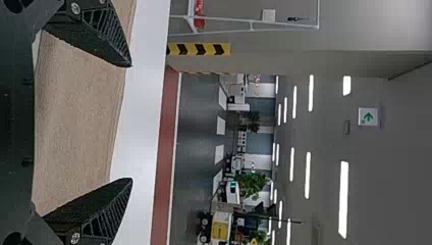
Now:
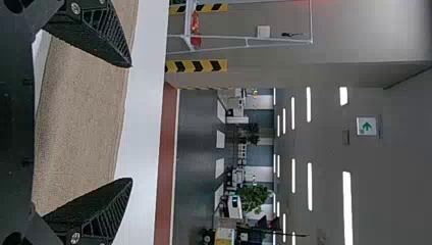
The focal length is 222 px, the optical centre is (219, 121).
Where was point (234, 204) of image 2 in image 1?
[232, 190]
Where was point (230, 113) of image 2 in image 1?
[232, 100]
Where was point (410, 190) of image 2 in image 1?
[406, 181]
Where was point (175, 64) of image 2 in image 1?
[178, 47]
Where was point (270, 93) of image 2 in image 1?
[272, 81]
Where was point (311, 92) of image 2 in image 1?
[314, 81]
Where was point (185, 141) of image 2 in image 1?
[186, 126]
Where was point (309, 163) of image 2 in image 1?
[308, 153]
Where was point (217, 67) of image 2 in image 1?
[220, 51]
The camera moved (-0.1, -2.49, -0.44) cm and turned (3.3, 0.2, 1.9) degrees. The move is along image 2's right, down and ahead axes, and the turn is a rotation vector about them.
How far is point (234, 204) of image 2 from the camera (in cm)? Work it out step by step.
Same point in image 1: (232, 190)
Lens distortion: small
With the camera's turn undone = (232, 190) rotated by (-3.3, -0.2, -1.9) degrees = (234, 204)
Parallax in x = 234 - 234 = 0 px, too small to triangulate
Estimated depth ≈ 715.2 cm
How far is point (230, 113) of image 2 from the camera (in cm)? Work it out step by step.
Same point in image 1: (232, 100)
Lens distortion: small
With the camera's turn undone = (232, 100) rotated by (-3.3, -0.2, -1.9) degrees = (231, 112)
Parallax in x = 231 - 230 = 1 px, too small to triangulate
Estimated depth ≈ 948.2 cm
